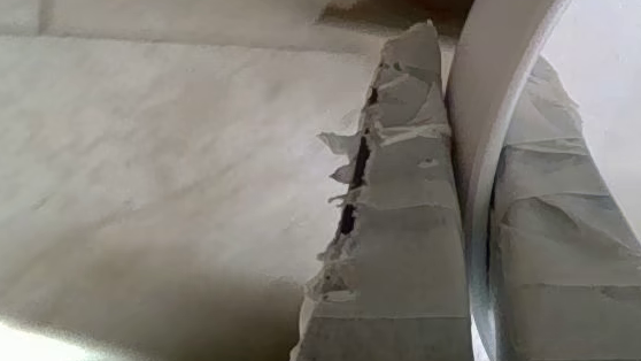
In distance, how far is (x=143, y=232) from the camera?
65.5 centimetres

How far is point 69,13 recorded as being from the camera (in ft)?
1.93

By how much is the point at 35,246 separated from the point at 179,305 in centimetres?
13.2

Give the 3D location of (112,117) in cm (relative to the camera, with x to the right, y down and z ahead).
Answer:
(-16.6, -5.2, 62.0)

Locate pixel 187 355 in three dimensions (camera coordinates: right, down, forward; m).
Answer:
(-0.115, 0.154, 0.698)

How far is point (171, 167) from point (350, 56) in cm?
18.6

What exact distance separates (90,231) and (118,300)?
66mm

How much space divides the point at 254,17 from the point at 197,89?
7.8 centimetres

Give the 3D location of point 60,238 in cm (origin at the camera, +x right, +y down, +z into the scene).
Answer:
(-20.7, 4.5, 63.1)

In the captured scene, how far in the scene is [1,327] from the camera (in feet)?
2.08

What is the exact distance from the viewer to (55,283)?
63.9 cm

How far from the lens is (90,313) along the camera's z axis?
0.66 meters

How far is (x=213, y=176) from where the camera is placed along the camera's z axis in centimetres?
66.4

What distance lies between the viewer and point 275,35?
649mm

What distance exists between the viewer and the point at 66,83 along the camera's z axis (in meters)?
0.60

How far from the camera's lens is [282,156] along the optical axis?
68.2cm
